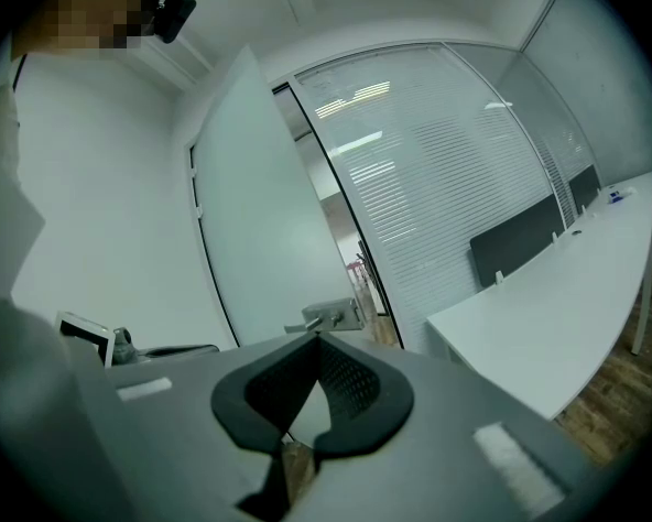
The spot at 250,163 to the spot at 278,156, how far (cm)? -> 17.1 cm
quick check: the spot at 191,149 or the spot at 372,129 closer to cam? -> The spot at 372,129
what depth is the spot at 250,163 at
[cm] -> 77.5 cm
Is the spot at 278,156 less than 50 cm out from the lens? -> Nope
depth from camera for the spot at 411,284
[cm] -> 67.7 cm
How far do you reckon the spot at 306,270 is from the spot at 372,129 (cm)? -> 74.5 cm
